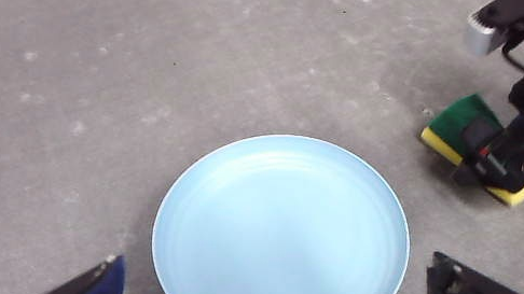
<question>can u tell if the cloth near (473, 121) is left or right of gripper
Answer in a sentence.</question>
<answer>To line up with the cloth near (473, 121), the gripper must shift right.</answer>
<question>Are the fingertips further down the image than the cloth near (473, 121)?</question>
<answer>Yep.</answer>
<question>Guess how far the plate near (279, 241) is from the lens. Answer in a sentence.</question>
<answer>In camera coordinates, the plate near (279, 241) has a depth of 0.40 m.</answer>
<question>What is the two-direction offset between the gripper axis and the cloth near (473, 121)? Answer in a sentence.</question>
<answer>Aligning the claw with the cloth near (473, 121) in the gripper frame takes 0.16 m right and 0.03 m down.</answer>
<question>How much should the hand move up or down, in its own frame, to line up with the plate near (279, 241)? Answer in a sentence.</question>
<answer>In the tool frame, the vertical correction needed to align with the plate near (279, 241) is 0.12 m down.</answer>
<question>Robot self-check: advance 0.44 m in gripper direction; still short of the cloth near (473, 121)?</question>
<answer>nope</answer>
